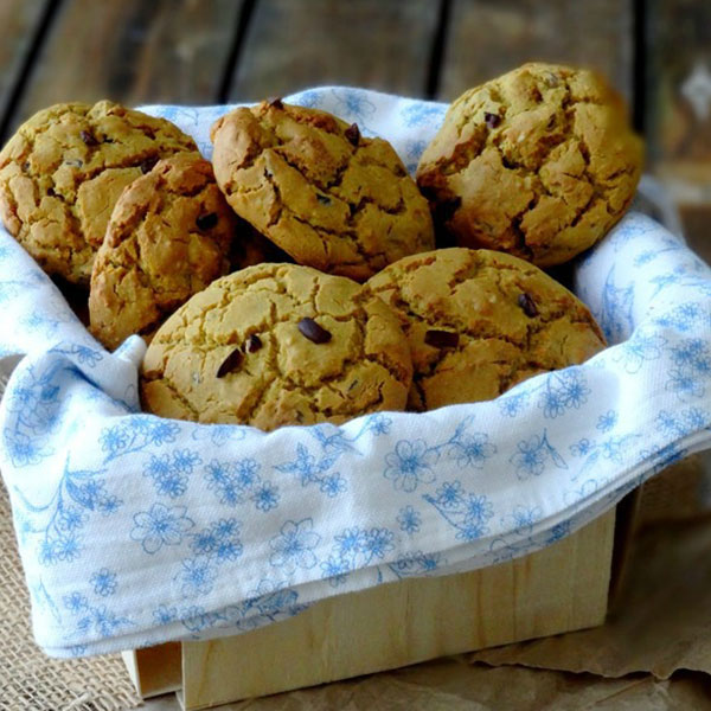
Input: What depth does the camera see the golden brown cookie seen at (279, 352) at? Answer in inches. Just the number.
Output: 26
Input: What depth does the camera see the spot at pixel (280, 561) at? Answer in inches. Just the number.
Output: 24
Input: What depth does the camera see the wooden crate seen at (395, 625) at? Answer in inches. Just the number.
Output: 26
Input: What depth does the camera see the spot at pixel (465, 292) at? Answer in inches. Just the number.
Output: 27
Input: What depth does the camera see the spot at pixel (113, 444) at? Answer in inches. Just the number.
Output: 24
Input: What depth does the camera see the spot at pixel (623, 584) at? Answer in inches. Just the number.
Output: 29
